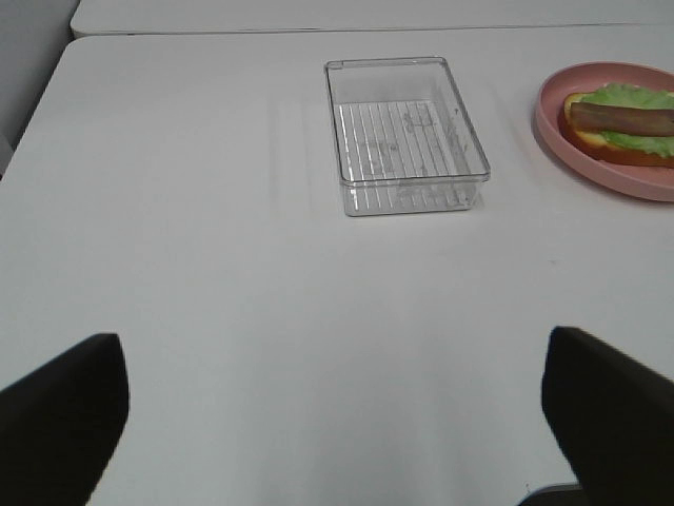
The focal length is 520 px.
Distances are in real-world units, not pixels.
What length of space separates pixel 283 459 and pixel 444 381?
12.5 cm

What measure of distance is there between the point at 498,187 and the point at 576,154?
8.1 cm

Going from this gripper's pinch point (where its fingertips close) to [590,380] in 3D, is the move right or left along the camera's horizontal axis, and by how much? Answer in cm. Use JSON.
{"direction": "right", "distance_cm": 5.0}

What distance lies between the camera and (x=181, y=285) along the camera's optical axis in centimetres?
42.8

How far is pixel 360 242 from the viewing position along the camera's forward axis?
46.0 cm

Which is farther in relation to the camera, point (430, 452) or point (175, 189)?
point (175, 189)

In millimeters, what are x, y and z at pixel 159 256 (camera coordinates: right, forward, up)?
(-150, 448, -23)

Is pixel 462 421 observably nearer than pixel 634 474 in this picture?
No

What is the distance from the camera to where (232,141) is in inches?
21.54

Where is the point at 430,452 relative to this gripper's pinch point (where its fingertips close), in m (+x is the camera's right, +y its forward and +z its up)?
(0.063, 0.222, -0.114)

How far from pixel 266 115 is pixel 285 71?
0.088 m

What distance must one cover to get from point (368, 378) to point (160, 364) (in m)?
0.152

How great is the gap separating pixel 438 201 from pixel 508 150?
12.2 centimetres

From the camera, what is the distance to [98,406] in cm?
10.7

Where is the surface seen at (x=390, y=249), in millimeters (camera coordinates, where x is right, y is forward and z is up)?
(49, 456, -17)

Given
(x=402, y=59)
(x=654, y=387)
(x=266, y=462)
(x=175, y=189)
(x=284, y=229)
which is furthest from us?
(x=402, y=59)

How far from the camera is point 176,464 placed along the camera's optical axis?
0.337 metres

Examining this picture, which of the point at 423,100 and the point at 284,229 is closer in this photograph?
the point at 284,229

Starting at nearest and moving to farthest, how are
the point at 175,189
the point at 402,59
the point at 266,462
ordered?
1. the point at 266,462
2. the point at 175,189
3. the point at 402,59

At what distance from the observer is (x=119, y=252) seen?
0.450 meters

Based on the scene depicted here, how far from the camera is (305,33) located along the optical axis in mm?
691

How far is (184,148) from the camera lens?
1.768 ft

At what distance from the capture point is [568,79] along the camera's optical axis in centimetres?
59.2

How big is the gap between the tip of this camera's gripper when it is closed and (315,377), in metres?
0.267

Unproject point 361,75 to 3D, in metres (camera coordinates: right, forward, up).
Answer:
(0.030, 0.575, 0.170)

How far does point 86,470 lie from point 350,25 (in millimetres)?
684

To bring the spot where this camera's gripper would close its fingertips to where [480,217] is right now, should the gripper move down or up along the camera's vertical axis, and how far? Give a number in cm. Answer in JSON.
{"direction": "up", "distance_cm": 4.3}
